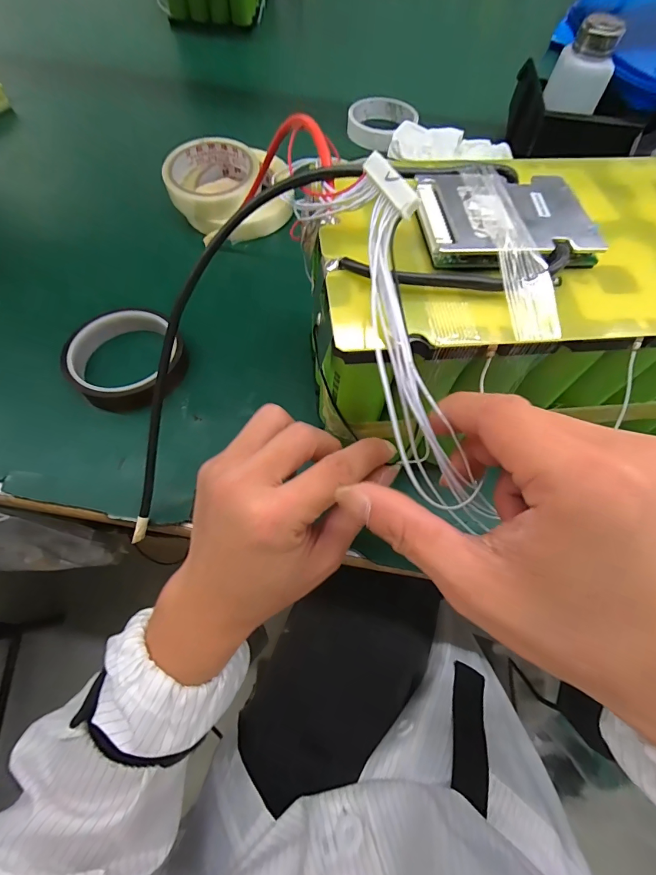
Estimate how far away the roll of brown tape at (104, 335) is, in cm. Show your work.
Endpoints: (60, 361), (188, 361)
Real span ≈ 10.4 cm
Span in pixels = 188 − 60 = 128 px
Focal length ≈ 380 px
Depth = focal length × real span ÷ span in pixels = 380 × 10.4 ÷ 128 = 30.9 cm
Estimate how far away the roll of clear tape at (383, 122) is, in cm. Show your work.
Endpoints: (347, 122), (418, 122)
Real span ≈ 9.5 cm
Span in pixels = 418 − 347 = 71 px
Depth = focal length × real span ÷ span in pixels = 380 × 9.5 ÷ 71 = 50.8 cm
